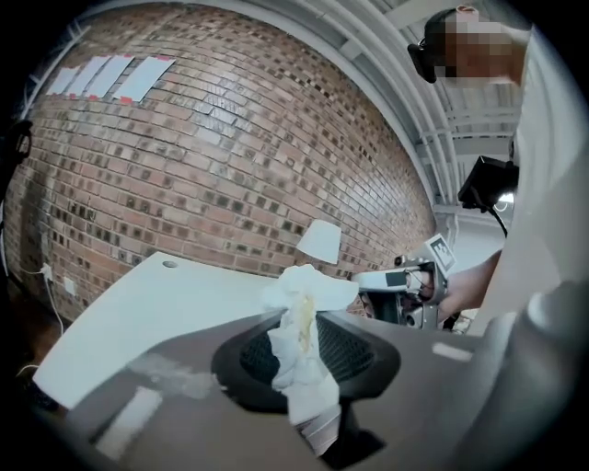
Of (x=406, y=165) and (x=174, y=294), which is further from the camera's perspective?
(x=406, y=165)

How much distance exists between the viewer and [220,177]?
51.5 centimetres

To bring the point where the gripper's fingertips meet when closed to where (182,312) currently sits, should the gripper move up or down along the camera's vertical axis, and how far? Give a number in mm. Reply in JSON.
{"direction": "down", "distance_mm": 118}

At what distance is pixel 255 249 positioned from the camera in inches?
25.43

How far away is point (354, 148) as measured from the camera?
0.818 meters

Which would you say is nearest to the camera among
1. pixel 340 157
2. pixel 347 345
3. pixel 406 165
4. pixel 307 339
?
pixel 347 345

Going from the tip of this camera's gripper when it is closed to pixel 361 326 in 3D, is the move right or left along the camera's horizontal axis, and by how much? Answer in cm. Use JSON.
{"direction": "right", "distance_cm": 3.0}

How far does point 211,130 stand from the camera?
44.9 cm

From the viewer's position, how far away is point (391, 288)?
140 millimetres

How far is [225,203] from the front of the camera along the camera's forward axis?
21.60 inches

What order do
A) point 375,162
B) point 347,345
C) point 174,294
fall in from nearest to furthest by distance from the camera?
point 347,345
point 174,294
point 375,162

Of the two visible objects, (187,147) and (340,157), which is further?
(340,157)

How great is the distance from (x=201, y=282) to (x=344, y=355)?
0.491 metres

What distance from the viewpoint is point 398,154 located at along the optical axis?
1096 mm

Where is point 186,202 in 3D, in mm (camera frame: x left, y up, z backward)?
(463, 152, -471)

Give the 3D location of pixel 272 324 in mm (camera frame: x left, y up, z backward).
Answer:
(18, -57, -85)

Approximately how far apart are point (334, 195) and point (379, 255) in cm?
74.8

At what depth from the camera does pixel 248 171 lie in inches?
22.19

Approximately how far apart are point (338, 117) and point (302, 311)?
3.550ft

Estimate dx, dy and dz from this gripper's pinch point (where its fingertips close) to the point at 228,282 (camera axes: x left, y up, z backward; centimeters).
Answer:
(27.8, -11.2, -37.8)

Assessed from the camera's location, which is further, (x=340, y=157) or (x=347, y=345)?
(x=340, y=157)

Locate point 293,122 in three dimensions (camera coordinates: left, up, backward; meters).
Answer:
(0.032, 0.614, -0.605)

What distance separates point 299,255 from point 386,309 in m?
0.616

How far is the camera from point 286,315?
3.81 inches

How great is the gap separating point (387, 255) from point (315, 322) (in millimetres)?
1435

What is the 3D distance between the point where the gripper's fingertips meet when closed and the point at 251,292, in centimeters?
44.3

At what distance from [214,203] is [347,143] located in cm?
86.7
